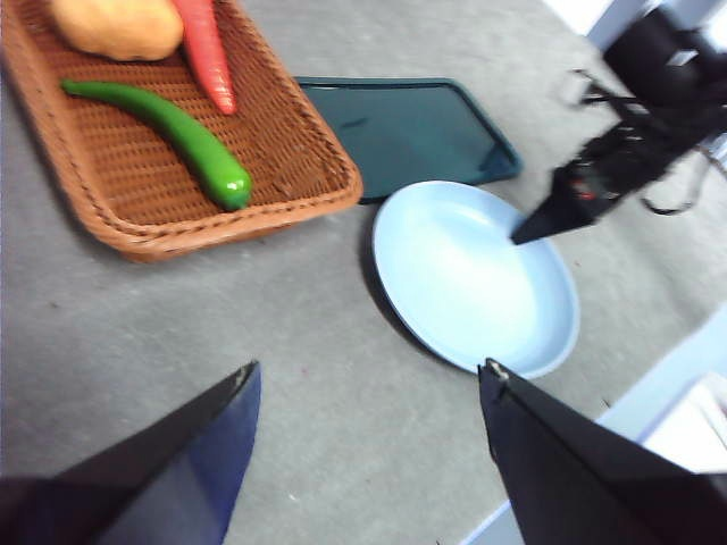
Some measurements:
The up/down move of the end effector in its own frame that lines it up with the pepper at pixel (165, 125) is 40 millimetres up.
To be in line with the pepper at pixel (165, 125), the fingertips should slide 152 millimetres to the left.
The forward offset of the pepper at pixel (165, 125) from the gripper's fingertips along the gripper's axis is 281 millimetres.
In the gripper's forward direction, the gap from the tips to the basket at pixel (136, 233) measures 161 millimetres.
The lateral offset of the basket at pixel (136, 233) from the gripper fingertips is 130 millimetres to the left.
